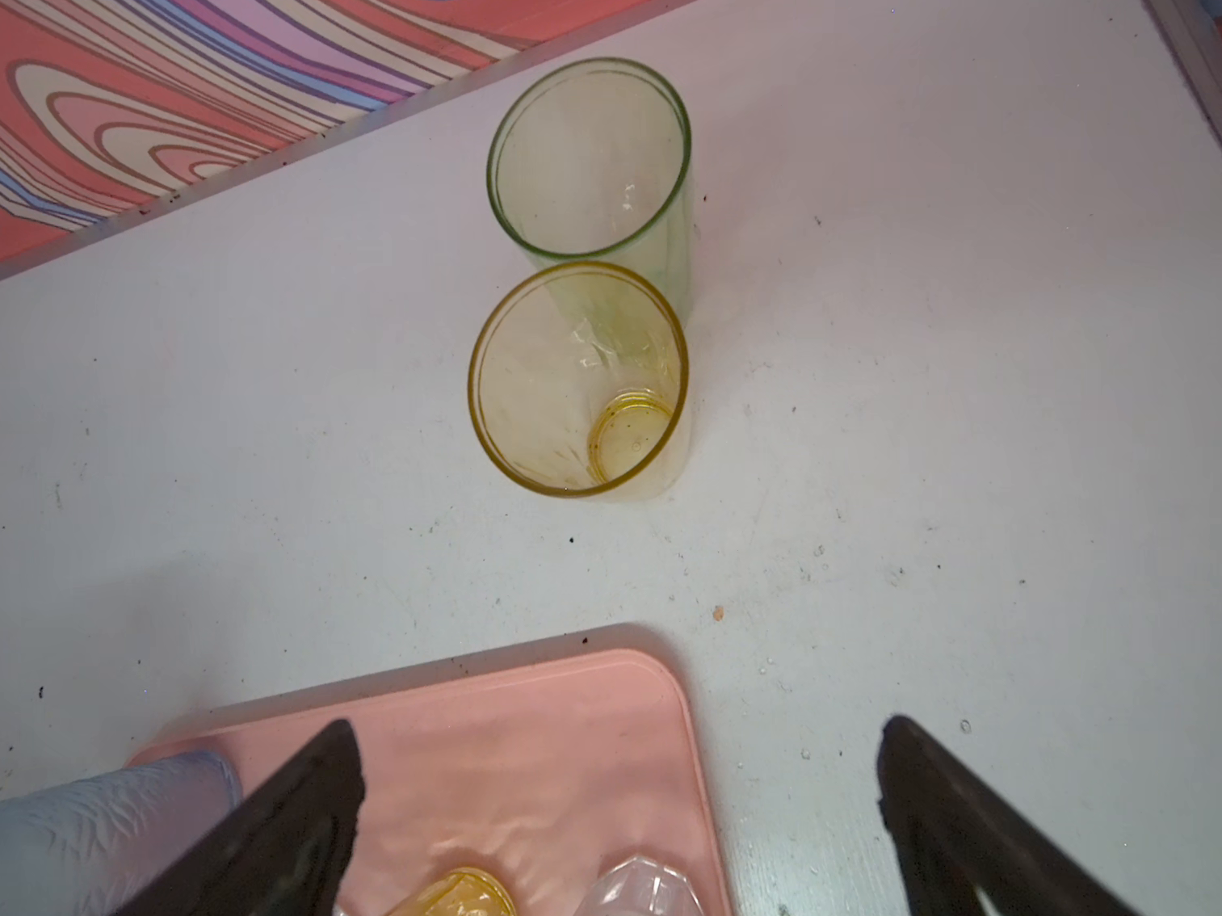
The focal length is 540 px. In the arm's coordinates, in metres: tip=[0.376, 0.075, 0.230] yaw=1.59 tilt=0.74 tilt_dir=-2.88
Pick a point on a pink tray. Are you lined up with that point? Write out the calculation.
Pink tray: pixel (531, 771)
Where the gripper would land if lowered straight down: (700, 638)
Offset right in the image: about -0.097 m
Offset up in the image: about -0.070 m
Image right, in the arm's axes = (cos(yaw), sin(yaw)) = (cos(1.59), sin(1.59)) = (-0.019, 1.000)
Image up, in the arm's axes = (-sin(yaw), cos(yaw)) = (-1.000, -0.019)
Move = offset right * image right + offset up * image up = -0.097 * (-0.019, 1.000) + (-0.070) * (-1.000, -0.019) = (0.072, -0.096) m
Target = tip + move = (0.376, 0.075) + (0.072, -0.096) = (0.448, -0.021) m
Distance to move = sqrt(0.072^2 + (-0.096)^2) = 0.120 m
Lined up (within 0.02 m)? 0.120 >= 0.02, so no
